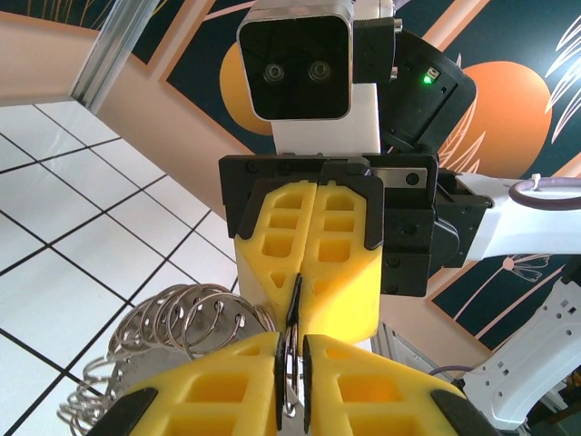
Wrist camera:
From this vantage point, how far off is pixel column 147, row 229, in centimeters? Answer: 49.8 cm
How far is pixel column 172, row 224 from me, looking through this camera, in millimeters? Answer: 545 mm
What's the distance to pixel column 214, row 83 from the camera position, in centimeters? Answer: 65.9 cm
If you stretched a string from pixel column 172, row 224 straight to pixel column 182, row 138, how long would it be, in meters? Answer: 0.230 m
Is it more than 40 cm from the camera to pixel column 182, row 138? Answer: Yes
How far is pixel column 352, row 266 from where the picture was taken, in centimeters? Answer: 11.3 cm
